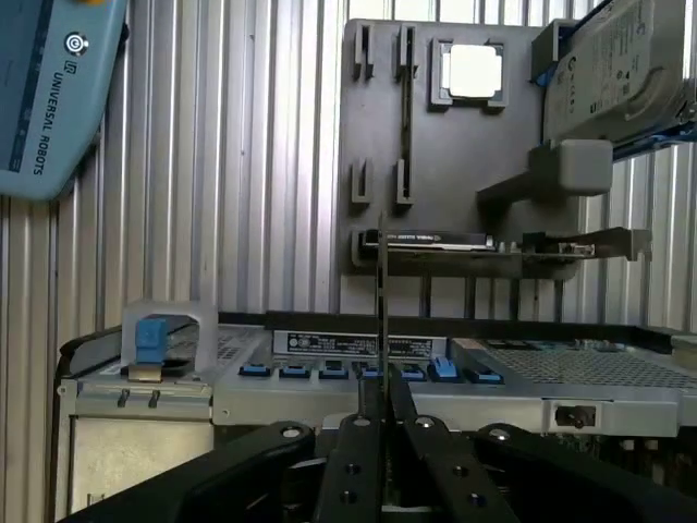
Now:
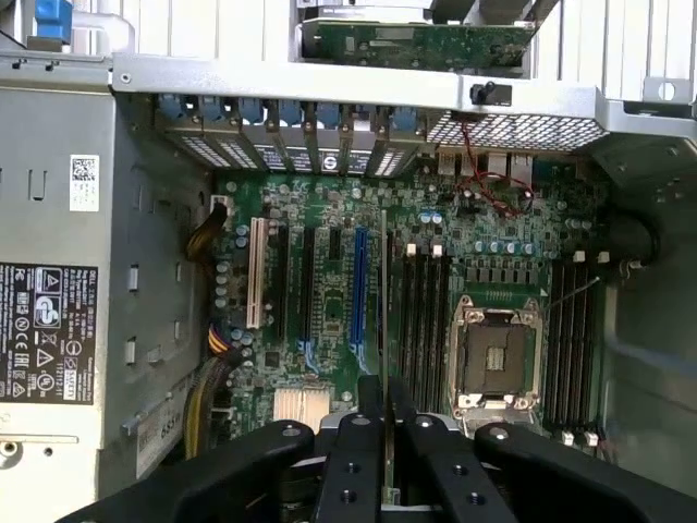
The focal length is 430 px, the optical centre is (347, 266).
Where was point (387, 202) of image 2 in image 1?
hidden
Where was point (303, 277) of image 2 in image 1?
hidden
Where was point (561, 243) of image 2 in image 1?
hidden
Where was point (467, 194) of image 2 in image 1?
hidden
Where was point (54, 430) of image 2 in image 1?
out of view
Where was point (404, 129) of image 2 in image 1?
hidden
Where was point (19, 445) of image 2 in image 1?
out of view
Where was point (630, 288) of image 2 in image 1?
[679, 478]
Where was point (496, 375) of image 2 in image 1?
out of view
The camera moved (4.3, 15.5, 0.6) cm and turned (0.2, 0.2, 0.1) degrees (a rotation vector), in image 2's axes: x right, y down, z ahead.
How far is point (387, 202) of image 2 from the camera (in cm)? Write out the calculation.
Match in image 1: hidden, so can't triangulate
Estimated depth ≈ 35.0 cm
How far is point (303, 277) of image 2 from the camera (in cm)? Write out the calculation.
Match in image 1: hidden, so can't triangulate
Estimated depth ≈ 34.5 cm
